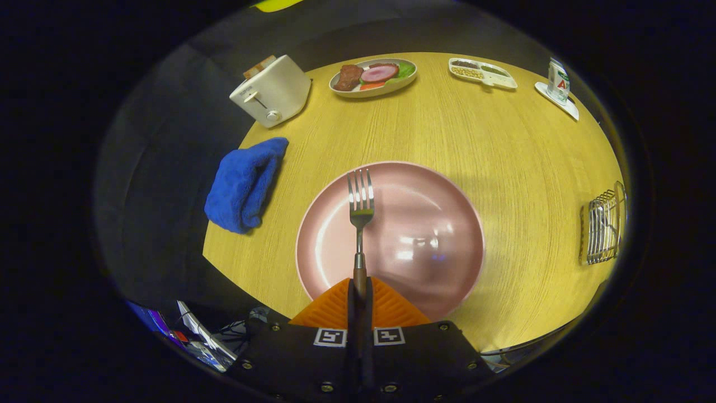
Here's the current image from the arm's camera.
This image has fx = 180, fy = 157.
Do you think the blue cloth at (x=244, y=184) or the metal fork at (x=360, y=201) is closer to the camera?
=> the metal fork
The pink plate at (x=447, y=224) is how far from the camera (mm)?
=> 175 millimetres
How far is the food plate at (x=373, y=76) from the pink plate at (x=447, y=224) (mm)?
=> 370 millimetres
